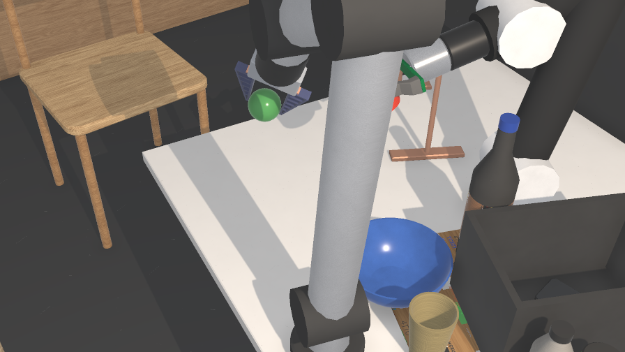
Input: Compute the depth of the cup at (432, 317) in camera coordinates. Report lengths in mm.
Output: ~1043 mm
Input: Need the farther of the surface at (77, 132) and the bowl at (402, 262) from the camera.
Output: the surface at (77, 132)
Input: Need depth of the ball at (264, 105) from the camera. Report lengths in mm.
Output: ~1116 mm
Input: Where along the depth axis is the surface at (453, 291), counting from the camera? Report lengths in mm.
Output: ~1155 mm
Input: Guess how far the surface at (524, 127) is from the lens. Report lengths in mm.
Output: ~1168 mm
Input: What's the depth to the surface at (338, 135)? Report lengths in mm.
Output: ~698 mm
